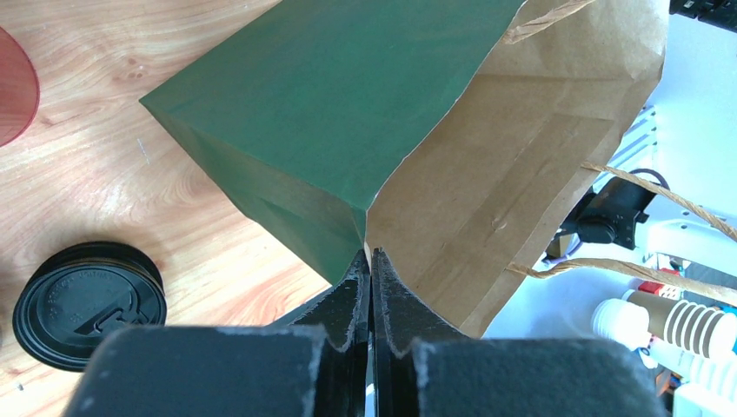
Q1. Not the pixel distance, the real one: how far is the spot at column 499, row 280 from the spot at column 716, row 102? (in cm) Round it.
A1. 65 cm

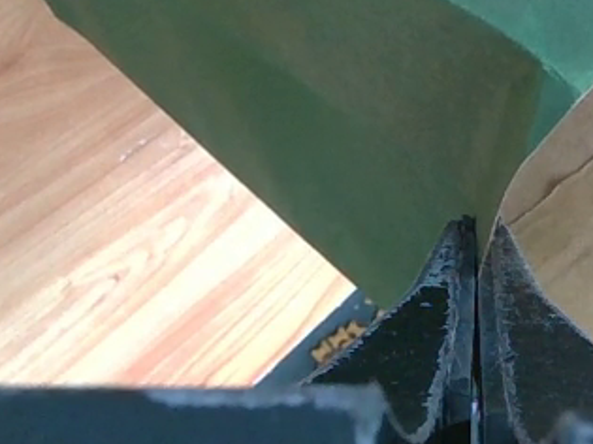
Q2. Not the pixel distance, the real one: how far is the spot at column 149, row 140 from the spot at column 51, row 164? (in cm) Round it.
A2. 4 cm

